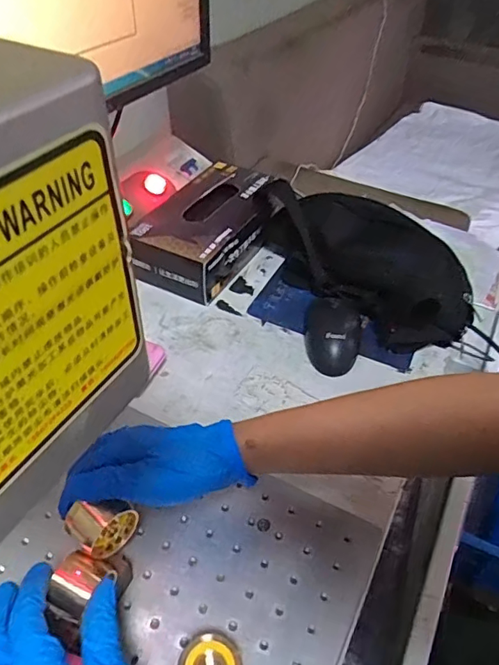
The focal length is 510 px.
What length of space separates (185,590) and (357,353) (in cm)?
29.8

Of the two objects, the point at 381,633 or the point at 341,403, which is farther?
the point at 381,633

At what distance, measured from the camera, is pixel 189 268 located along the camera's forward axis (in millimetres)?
592

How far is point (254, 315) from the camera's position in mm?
613

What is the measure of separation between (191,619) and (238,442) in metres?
0.138

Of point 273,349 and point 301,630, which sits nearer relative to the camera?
point 301,630

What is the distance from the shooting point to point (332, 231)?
0.620 meters

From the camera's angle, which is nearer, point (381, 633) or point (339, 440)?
point (339, 440)

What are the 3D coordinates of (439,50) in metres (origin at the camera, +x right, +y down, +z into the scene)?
(0.630, -0.934, 1.696)

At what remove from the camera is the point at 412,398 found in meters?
0.367

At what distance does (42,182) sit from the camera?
99 mm

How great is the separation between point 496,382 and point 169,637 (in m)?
0.291

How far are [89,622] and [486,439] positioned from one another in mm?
282

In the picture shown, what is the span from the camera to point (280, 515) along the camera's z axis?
16.88 inches

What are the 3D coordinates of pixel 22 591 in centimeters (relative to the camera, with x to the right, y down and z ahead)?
(-14.1, 16.1, 31.7)

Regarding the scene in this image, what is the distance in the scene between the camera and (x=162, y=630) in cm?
36.4

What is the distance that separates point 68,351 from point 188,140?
4.152 ft

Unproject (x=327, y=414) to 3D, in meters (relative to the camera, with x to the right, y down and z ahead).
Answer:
(0.056, 0.059, 0.368)

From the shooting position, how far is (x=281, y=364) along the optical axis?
55.5 centimetres

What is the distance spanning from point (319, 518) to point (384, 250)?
0.326 m

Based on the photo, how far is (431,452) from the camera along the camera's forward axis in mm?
363

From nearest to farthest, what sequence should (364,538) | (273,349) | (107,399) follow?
(364,538)
(107,399)
(273,349)

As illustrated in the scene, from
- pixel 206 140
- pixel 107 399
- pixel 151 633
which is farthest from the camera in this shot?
pixel 206 140
